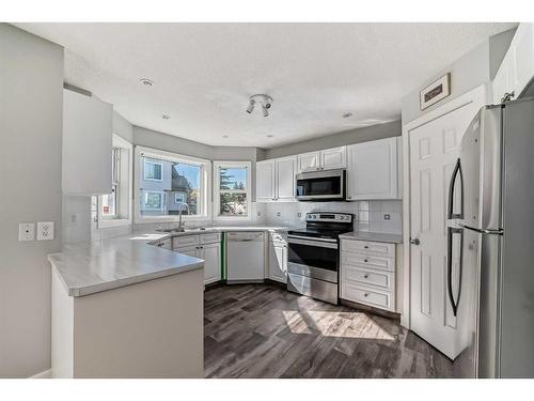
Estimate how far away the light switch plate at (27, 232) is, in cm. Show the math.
Opposite edges: (26, 222), (26, 241)
Actual size ~ 11.6 cm
Size in the image = 241 - 222 = 19 px
Focal length ~ 240 px
Depth = focal length * actual size / size in the image = 240 * 11.6 / 19 = 146.5 cm
